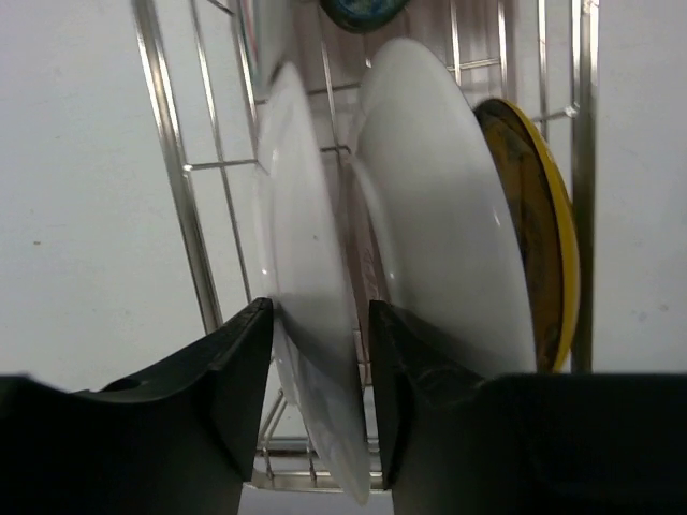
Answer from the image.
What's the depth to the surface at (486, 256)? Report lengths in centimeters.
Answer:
That's 11.1 centimeters.
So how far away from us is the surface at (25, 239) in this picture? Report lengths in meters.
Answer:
The surface at (25, 239) sits about 0.384 meters away.
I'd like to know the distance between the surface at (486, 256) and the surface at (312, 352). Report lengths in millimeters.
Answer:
Around 65 millimeters, point to point.
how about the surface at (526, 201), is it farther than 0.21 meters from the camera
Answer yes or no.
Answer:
No.
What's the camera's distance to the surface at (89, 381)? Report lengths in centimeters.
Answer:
Maybe 41.4 centimeters.
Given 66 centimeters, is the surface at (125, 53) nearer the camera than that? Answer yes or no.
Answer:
Yes.
